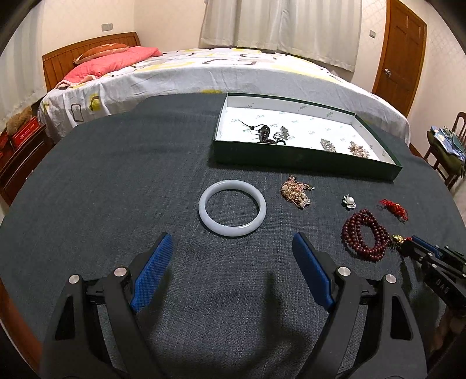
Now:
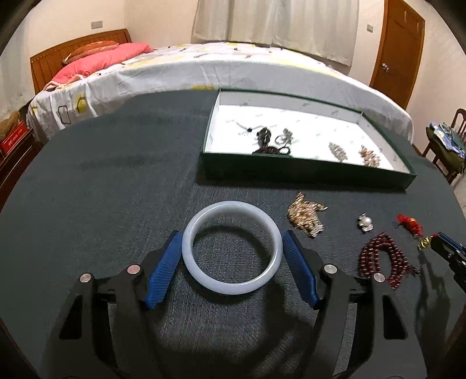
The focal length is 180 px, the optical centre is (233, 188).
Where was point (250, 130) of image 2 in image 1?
[252, 127]
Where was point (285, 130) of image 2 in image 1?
[283, 127]
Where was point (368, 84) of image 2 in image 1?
[370, 90]
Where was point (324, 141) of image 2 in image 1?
[317, 137]
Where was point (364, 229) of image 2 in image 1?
[348, 206]
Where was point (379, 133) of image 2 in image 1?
[369, 132]
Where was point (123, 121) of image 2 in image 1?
[142, 118]
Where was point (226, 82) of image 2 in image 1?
[233, 87]
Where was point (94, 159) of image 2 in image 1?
[117, 148]
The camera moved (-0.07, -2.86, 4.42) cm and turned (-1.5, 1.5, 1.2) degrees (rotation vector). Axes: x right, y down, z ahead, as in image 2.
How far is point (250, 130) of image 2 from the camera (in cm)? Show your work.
Same point in image 1: (252, 127)
Lens distortion: small
Without the rotation = (252, 127) rotated by (1.5, -1.5, -1.2) degrees = (246, 122)
Disparity in y = 122 − 130 = -8 px, too small to triangulate
Depth ≈ 25.5 cm
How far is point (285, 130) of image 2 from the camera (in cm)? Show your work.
Same point in image 1: (283, 127)
Lens distortion: small
Without the rotation = (283, 127) rotated by (1.5, -1.5, -1.2) degrees = (277, 121)
Disparity in y = 121 − 130 = -9 px, too small to triangulate
Depth ≈ 23.6 cm
